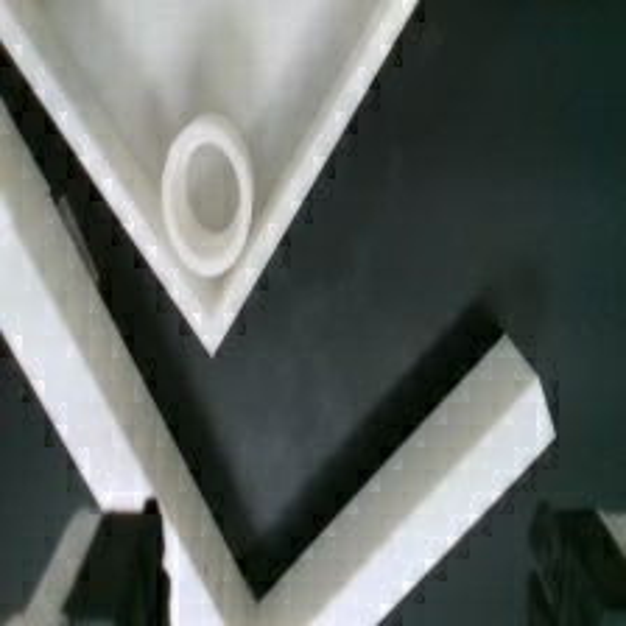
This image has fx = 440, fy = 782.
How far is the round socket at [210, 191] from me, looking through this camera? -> It's about 19.0 cm away.
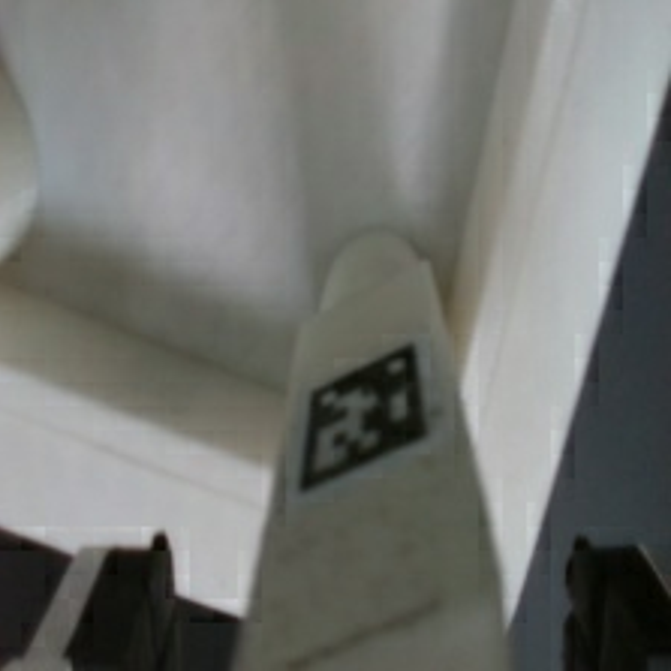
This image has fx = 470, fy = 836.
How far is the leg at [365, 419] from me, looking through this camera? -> It's about 8.1 cm away.
